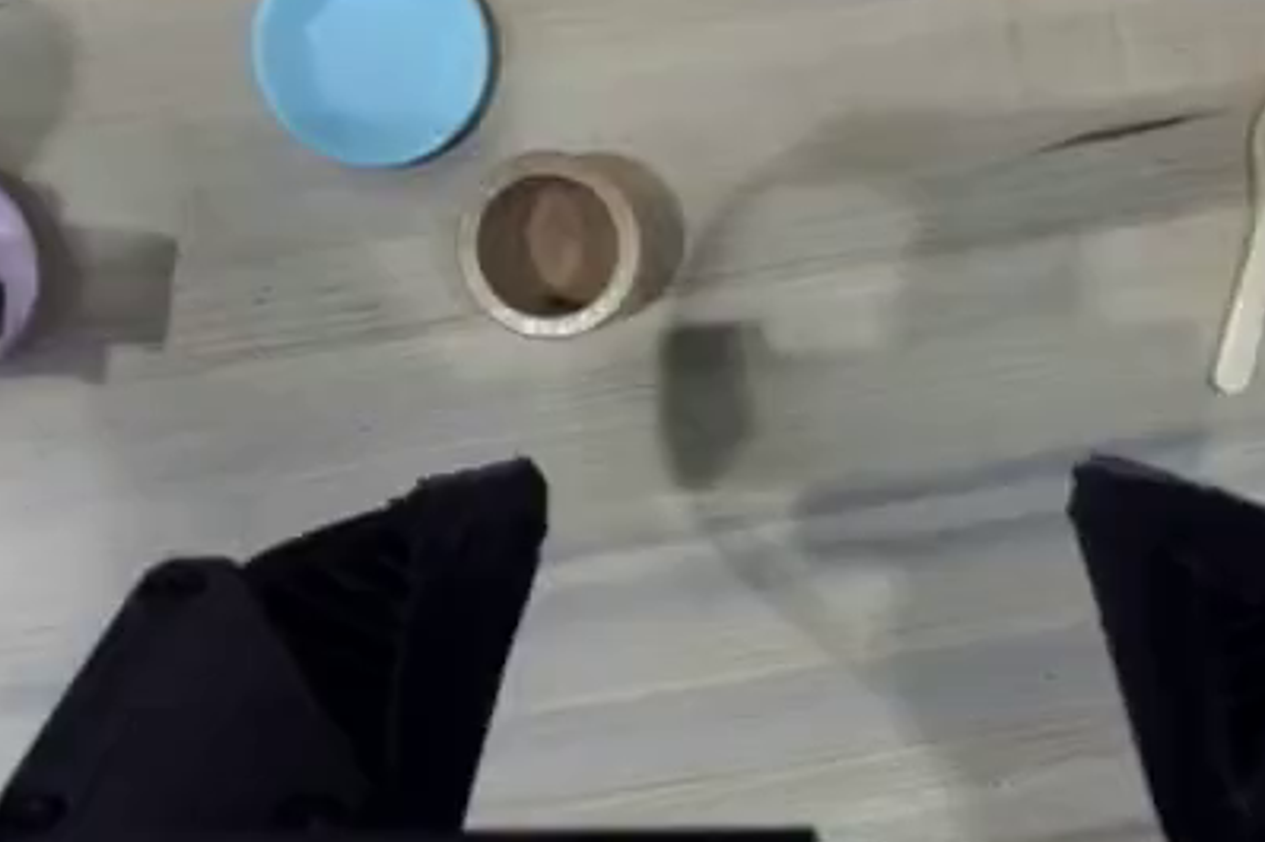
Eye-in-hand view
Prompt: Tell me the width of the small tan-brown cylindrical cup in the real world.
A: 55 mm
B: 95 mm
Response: A

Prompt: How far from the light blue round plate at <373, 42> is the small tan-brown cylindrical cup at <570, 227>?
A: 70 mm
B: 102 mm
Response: B

